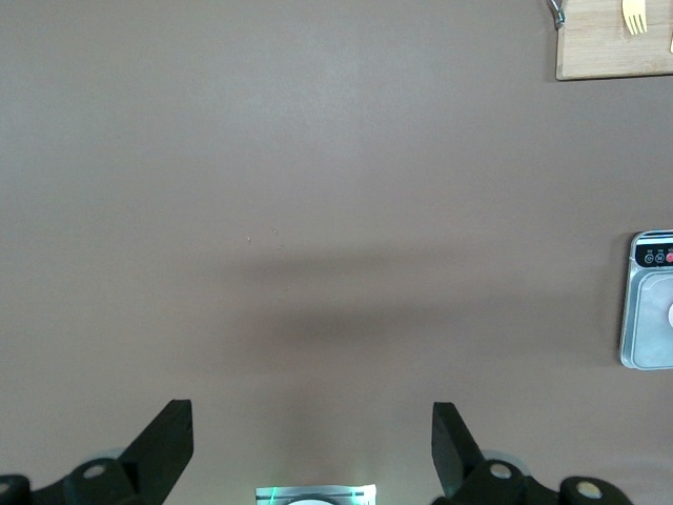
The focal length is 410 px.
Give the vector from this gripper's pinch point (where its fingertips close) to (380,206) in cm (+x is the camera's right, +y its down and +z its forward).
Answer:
(6.5, -13.0, 38.6)

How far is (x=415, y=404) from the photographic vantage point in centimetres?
61.9

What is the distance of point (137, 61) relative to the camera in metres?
0.508

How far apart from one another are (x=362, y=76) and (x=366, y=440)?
1.733ft

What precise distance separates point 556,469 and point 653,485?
159mm

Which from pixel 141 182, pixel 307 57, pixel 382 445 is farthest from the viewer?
pixel 382 445

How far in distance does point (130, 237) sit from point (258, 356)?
0.245m

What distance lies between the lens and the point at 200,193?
54.6cm

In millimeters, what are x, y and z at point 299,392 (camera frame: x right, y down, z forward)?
(-61, 205, 614)

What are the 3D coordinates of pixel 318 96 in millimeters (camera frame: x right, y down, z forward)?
(-28, -205, 519)

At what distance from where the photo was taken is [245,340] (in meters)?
0.594

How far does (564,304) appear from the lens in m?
0.583

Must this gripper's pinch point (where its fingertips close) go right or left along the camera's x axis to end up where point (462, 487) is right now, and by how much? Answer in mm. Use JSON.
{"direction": "right", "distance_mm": 41}

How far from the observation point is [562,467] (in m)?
0.645

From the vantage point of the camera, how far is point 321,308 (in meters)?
0.584

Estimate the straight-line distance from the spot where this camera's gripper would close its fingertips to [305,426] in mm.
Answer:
506

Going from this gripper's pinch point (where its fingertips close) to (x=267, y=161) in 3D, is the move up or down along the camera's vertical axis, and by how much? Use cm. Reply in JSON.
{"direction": "up", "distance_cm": 18.8}

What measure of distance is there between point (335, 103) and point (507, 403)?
504mm

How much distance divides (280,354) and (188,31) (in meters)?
0.445

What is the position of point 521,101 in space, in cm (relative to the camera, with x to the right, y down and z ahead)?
(23.3, -20.0, 52.1)

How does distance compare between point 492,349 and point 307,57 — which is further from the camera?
point 492,349

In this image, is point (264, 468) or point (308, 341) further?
point (264, 468)

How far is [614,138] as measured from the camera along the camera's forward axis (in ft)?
1.743

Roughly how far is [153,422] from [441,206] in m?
0.478

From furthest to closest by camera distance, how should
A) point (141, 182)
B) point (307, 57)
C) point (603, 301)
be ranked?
point (603, 301)
point (141, 182)
point (307, 57)

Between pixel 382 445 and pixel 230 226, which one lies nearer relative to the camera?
pixel 230 226

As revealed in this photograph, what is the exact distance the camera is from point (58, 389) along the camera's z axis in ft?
2.007
